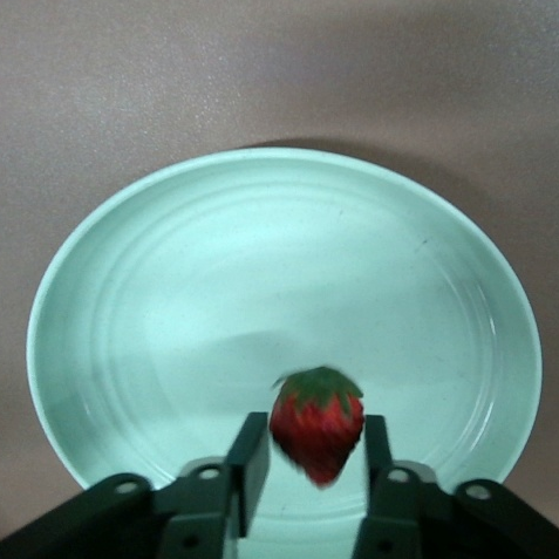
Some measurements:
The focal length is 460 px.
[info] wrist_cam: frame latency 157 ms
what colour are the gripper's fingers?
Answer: the gripper's fingers are black.
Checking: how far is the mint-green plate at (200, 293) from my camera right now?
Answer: ~185mm
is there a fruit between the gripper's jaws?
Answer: yes, there is
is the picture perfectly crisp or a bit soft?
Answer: it's a bit soft and grainy, though everything is still easy to make out.
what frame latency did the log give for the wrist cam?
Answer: the log gave a frame latency of 157 ms.
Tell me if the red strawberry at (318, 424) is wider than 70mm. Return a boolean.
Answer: false
